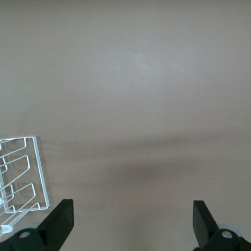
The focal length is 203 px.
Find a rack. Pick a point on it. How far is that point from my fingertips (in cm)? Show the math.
Where the fingertips would meet: pixel (134, 204), depth ≈ 16.4 cm
Rack: pixel (17, 175), depth ≈ 60.5 cm
Ahead = object depth - fingertip depth = 60.5 - 16.4 = 44.1 cm
Right of the fingertips ≈ -37.9 cm
Down from the fingertips ≈ 8.1 cm
Straight-line distance = √(ahead² + right² + down²) = √(44.1² + (-37.9)² + 8.1²) = 58.7 cm
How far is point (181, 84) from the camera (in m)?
0.551
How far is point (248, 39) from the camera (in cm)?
52.7
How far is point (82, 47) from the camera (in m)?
0.540
